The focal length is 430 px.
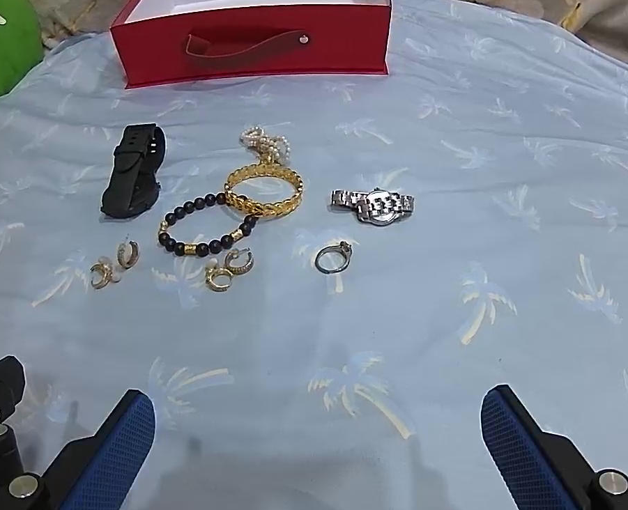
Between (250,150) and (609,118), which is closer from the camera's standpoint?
(250,150)

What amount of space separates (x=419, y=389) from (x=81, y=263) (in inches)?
9.07

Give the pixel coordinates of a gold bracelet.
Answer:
(263, 194)

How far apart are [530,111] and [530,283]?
280 mm

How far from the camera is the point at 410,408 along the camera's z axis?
0.639 ft

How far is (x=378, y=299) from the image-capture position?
24.3 cm

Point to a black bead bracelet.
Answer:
(205, 231)

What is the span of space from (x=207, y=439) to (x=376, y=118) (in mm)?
325

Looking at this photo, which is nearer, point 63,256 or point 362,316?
point 362,316

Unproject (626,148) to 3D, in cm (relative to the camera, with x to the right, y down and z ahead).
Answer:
(35.7, -12.8, 39.1)

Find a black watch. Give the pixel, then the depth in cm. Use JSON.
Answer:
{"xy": [135, 173], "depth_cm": 30.0}

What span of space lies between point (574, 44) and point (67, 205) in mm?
731

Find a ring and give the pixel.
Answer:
[333, 258]

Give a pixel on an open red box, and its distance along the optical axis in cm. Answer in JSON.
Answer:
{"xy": [254, 37], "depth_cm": 44.2}

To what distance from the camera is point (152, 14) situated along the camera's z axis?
0.536 meters

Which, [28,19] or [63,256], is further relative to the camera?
[28,19]

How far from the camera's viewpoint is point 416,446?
181 millimetres

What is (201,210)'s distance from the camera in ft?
0.991

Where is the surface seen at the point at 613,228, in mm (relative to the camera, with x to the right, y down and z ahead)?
(241, -24, 289)

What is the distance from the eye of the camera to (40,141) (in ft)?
1.312

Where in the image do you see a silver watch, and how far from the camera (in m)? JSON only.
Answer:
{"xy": [373, 205], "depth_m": 0.290}

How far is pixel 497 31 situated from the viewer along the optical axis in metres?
0.544

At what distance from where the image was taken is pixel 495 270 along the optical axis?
0.847 feet
